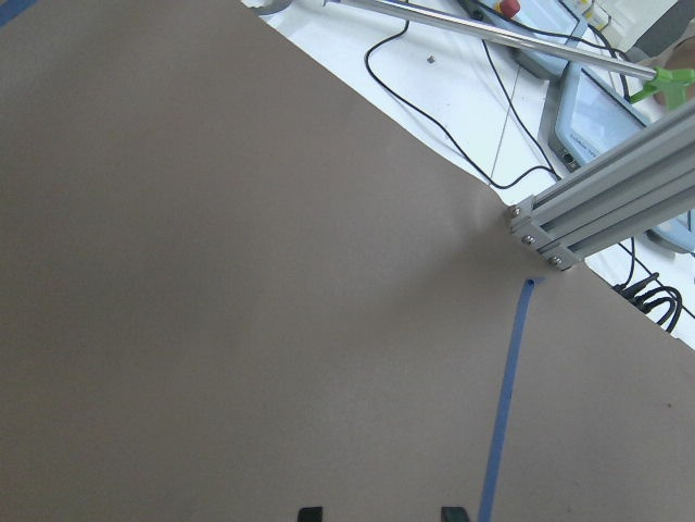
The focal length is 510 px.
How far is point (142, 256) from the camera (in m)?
0.27
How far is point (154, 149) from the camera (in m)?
0.30
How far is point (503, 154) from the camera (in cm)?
66.7
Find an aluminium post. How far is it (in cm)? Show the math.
Pixel: (609, 196)
Edge pixels: (598, 158), (642, 231)
Size in pixels = √((642 − 598)² + (231 − 158)²) = 85 px
Real size ≈ 6.5 cm
Distance = focal length × real size / size in pixels = 510 × 6.5 / 85 = 39.0 cm
